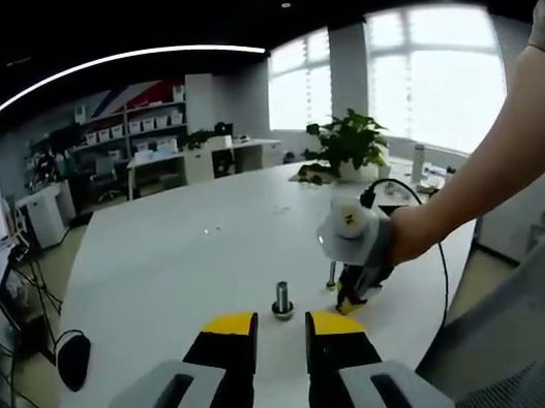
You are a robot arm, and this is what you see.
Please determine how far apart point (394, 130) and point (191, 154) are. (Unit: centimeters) My estimate is 271.8 cm.
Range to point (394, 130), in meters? Point (394, 130) sits about 2.304 m away.
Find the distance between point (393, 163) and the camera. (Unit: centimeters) The camera is 153.2 cm from point (393, 163).
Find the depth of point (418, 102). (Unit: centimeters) It's 193.7 cm away.
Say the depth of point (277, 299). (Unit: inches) Its depth is about 12.2 in.
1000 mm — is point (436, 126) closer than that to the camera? No.
